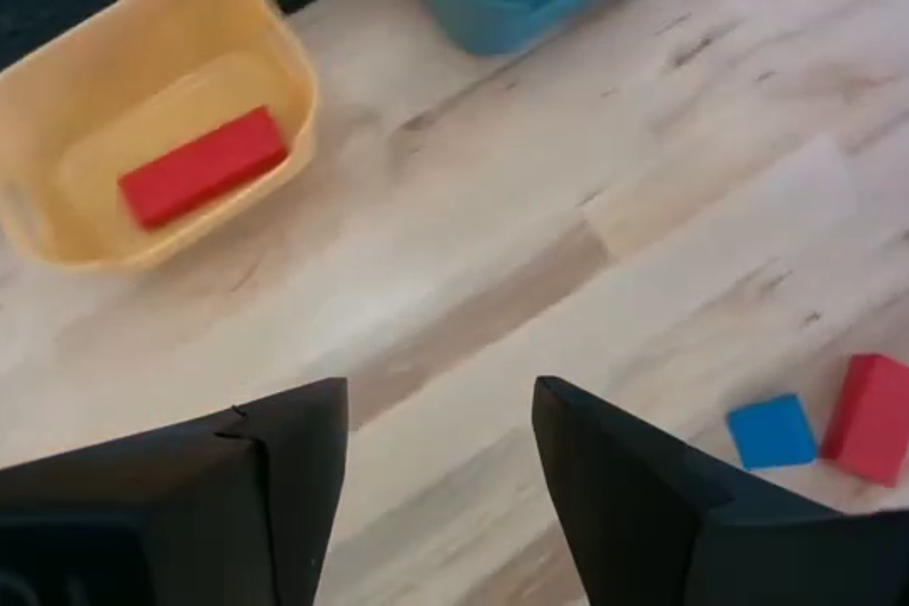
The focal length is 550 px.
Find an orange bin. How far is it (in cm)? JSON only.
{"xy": [167, 66], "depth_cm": 29.8}
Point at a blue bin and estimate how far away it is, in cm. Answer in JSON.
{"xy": [504, 31], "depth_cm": 28.6}
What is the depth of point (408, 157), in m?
0.311
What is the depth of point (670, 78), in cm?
31.8
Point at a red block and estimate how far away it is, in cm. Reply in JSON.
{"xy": [234, 154], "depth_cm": 29.1}
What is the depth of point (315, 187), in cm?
30.8
